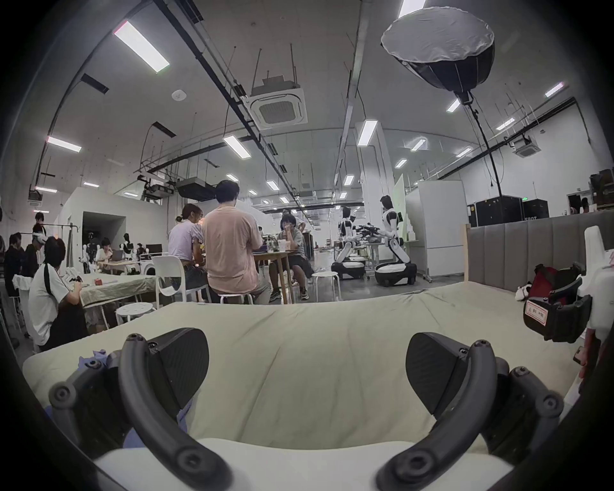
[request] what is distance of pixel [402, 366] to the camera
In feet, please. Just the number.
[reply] 1.1
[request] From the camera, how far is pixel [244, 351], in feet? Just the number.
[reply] 1.6
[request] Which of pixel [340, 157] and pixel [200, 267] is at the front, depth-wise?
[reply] pixel [200, 267]
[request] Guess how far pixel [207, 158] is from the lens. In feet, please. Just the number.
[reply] 20.8
